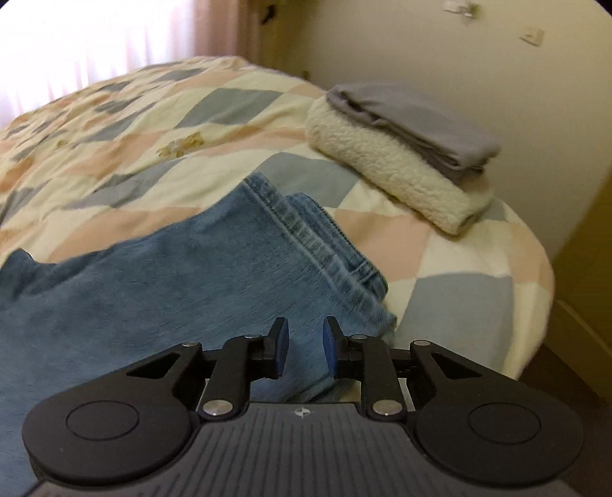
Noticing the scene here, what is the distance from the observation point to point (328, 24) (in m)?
1.38

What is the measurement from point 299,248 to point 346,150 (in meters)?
0.23

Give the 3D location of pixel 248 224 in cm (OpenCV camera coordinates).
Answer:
(-4.3, -2.6, 22.5)

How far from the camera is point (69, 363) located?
0.15 m

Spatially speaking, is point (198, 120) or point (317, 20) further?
point (317, 20)

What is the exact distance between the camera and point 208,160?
38.9 cm

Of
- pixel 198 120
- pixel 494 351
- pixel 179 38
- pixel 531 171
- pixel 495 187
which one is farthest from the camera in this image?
pixel 179 38

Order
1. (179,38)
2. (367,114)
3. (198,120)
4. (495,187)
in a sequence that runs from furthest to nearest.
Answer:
(179,38) → (495,187) → (198,120) → (367,114)

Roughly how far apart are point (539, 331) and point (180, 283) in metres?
0.40

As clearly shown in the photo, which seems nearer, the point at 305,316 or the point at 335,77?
the point at 305,316

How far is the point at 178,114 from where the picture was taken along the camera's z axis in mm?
469

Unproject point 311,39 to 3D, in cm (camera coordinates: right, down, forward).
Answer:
(6.6, -151.2, 156.3)

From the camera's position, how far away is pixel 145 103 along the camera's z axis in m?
0.52

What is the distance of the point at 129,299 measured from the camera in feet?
0.64

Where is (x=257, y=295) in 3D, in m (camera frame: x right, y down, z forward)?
(-0.032, 0.028, 0.200)

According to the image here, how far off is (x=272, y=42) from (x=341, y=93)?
1815 mm

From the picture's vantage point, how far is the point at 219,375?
0.229ft

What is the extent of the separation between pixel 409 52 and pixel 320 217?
1448 mm

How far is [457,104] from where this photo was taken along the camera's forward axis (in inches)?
41.67

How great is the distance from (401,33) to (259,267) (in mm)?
1546

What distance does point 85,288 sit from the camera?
0.19m

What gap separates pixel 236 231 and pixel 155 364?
15.9 cm

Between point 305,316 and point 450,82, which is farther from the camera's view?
point 450,82
